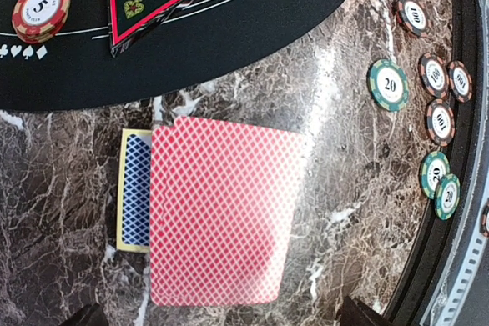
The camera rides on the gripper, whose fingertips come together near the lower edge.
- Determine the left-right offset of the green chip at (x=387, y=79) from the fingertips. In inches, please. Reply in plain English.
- The side-to-side move that centers the gripper on the green chip at (x=387, y=79) is 4.8 inches to the right.
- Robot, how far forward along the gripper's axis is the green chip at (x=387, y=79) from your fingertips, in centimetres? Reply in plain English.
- Along the gripper's pointing direction, the green chip at (x=387, y=79) lies ahead of the fingertips by 12.6 centimetres.
